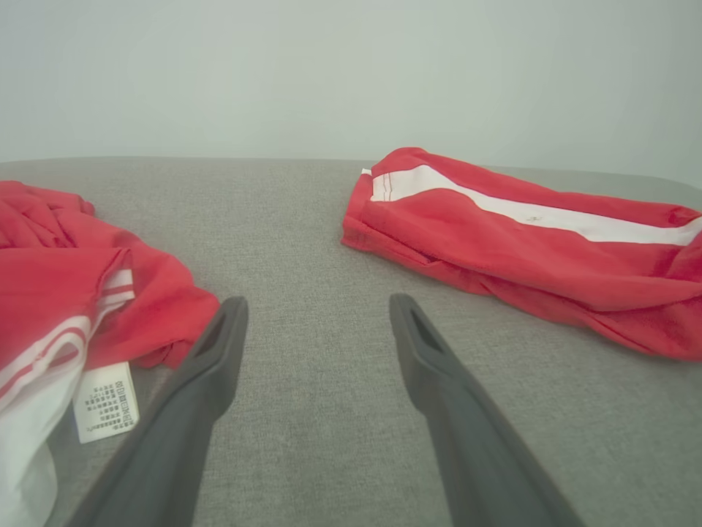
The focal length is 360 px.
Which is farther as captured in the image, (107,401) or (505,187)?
(505,187)

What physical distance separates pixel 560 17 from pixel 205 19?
53.7cm

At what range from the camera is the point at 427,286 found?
25.7 centimetres

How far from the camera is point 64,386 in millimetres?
138

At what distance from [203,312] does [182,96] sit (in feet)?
1.547

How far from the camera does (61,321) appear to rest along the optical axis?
143mm

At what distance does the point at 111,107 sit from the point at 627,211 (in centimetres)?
64.1

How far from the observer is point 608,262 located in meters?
0.273

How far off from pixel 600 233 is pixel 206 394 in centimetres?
32.4

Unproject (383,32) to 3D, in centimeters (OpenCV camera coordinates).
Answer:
(4.7, -33.7, 53.6)

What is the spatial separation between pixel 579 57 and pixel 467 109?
7.98 inches

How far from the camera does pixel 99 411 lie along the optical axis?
149mm

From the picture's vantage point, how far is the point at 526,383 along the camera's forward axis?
0.210m

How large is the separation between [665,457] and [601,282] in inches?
3.94

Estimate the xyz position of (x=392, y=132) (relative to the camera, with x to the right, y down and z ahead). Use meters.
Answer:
(0.070, -0.225, 0.632)

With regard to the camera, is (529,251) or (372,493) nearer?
(372,493)

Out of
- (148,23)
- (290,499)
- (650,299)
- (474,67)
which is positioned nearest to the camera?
(290,499)

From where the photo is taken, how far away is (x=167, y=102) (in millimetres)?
519

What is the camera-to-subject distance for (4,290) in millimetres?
143

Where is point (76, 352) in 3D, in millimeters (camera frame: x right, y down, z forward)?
(-118, 38, 142)

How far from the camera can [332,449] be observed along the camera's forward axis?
16.5 centimetres

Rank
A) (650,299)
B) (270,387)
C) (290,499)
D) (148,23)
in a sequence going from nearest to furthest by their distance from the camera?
(290,499)
(270,387)
(650,299)
(148,23)

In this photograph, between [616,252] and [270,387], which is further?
[616,252]
